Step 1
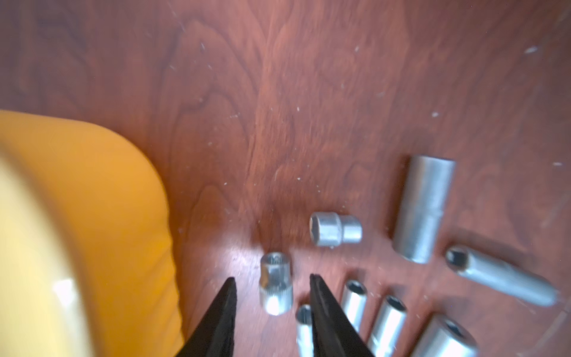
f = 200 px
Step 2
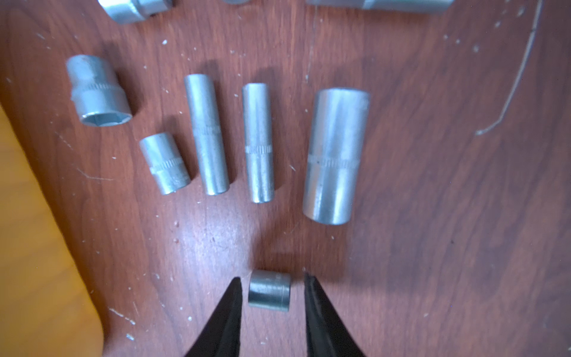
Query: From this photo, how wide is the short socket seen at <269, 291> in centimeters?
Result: 2.0
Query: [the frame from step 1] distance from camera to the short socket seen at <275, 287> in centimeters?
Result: 10.0
